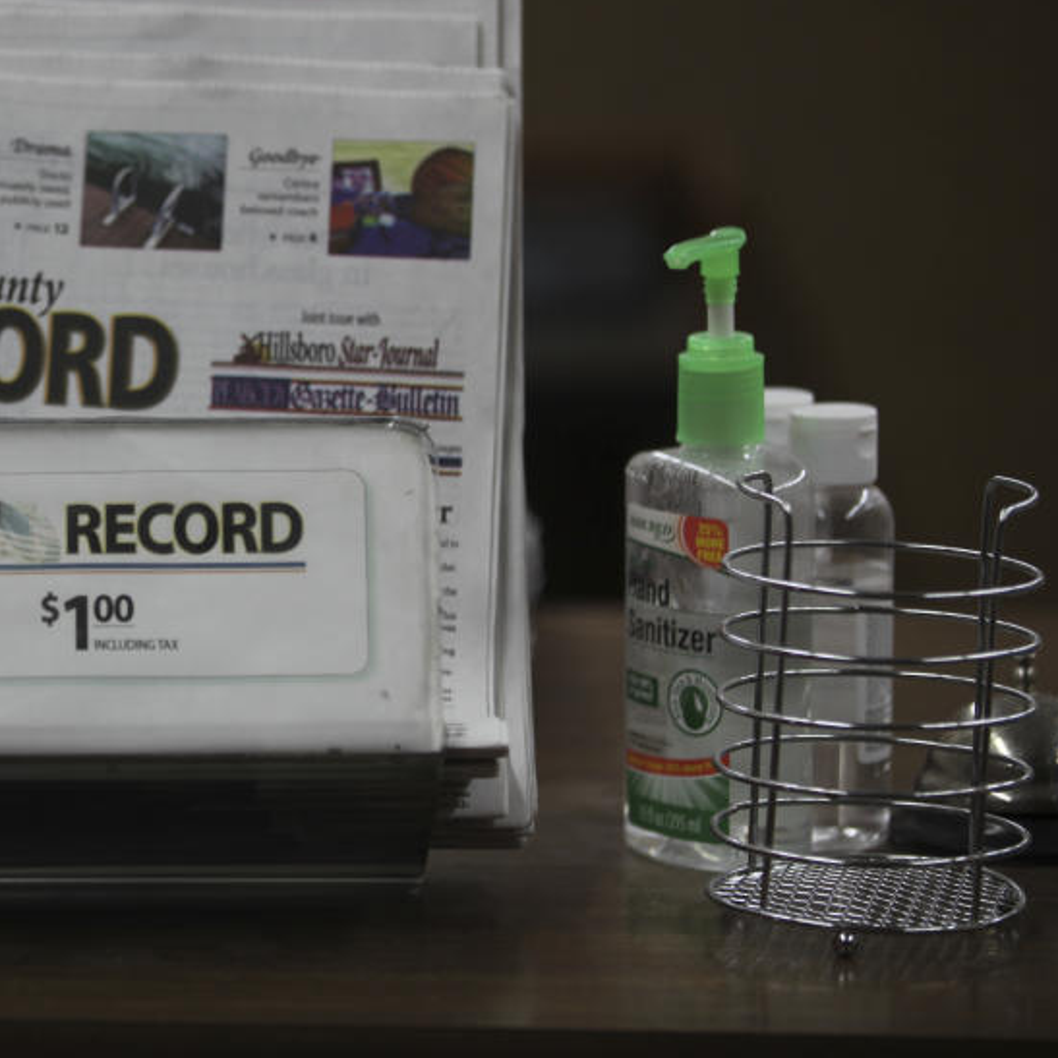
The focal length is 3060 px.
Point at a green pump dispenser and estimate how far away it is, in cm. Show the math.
Position in the image: (718, 352)
Edges: (712, 231), (724, 445)
Size in the image = √((724 - 712)² + (445 - 231)²) = 214 px
True size ≈ 6.1 cm
Distance from the camera = focal length · true size / size in the image = 3060 · 6.1 / 214 = 87.2 cm
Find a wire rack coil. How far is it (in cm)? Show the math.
Position in the image: (805, 730)
Edges: (848, 942), (886, 544)
Size in the image = √((886 - 848)² + (942 - 544)²) = 400 px
True size ≈ 11.0 cm
Distance from the camera = focal length · true size / size in the image = 3060 · 11.0 / 400 = 84.2 cm
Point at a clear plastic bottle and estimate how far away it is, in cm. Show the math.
Position in the image: (693, 583)
Edges: (675, 861), (722, 229)
Size in the image = √((722 - 675)² + (861 - 229)²) = 634 px
True size ≈ 17.9 cm
Distance from the camera = focal length · true size / size in the image = 3060 · 17.9 / 634 = 86.4 cm
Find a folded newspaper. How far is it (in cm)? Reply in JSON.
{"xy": [2, 285], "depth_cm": 89.0}
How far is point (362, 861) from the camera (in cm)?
81.8
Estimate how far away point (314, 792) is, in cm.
79.4
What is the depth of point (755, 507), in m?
0.86
